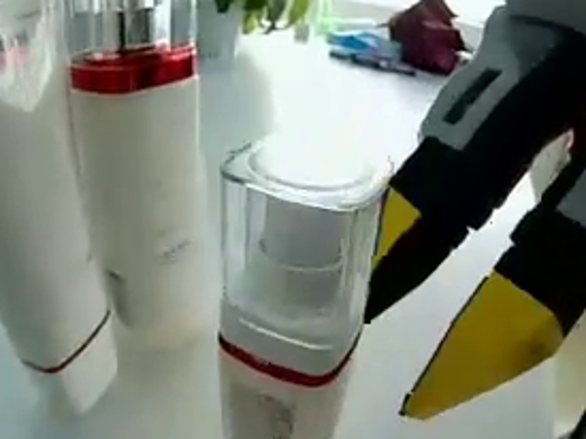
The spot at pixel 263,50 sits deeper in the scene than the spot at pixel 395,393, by 804 mm.
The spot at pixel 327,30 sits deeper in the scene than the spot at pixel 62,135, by 1231 mm.
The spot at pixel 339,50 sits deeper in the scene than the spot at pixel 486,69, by 828 mm.
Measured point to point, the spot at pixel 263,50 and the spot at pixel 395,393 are 938 mm apart.
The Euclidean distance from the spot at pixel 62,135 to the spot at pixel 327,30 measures 1373 mm.
